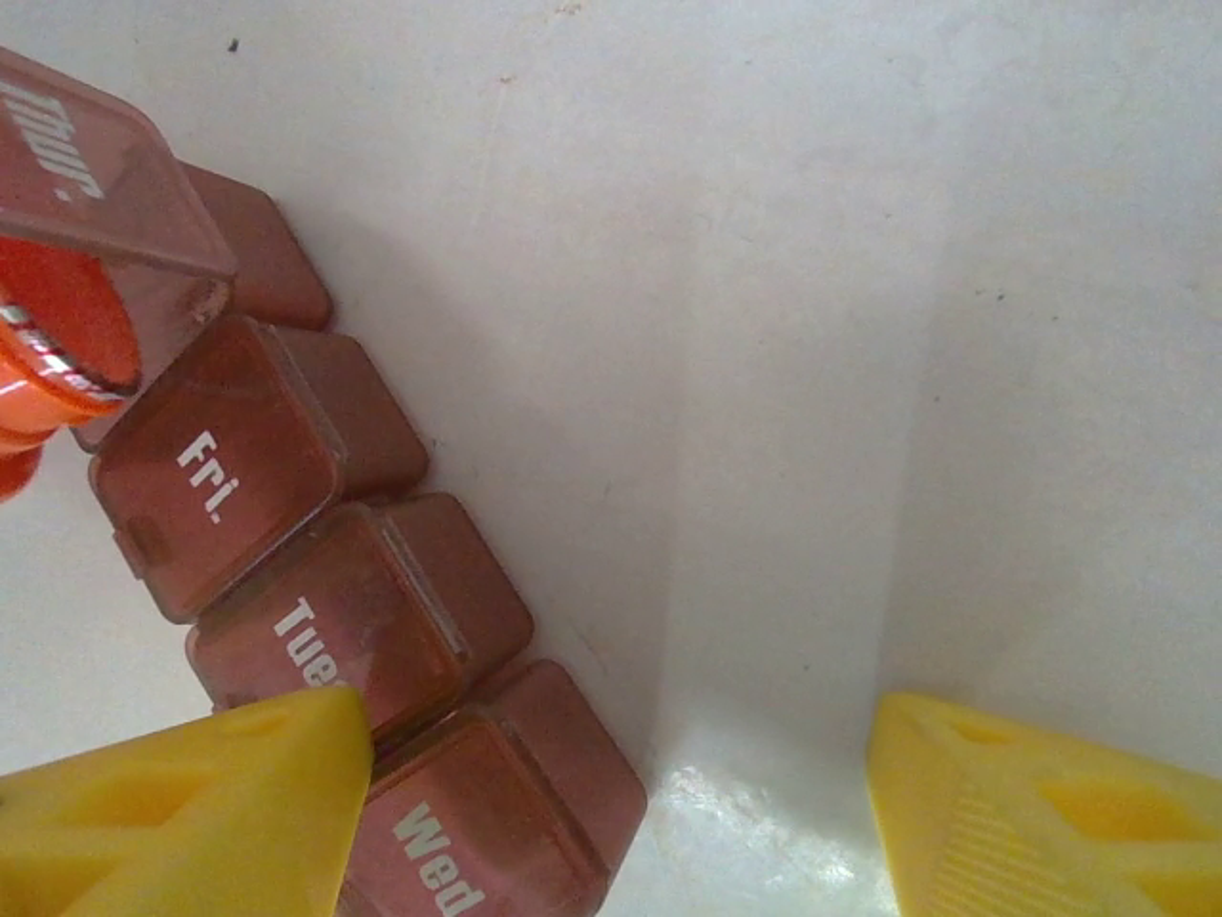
Q: How wide is the containers from the gripper's point of view (inches)? Reply in plain English.
A: Edge to edge, the containers span 1.1in.
Q: If you measured the containers with a tape, what would you get along its longest side (inches)? Reply in plain English.
A: The maximum extent of the containers is roughly 1.6in.
Q: What depth would a depth sensor at the camera report for the containers (inches)? Reply in plain English.
A: The photo places the containers at a depth of 3.7in.
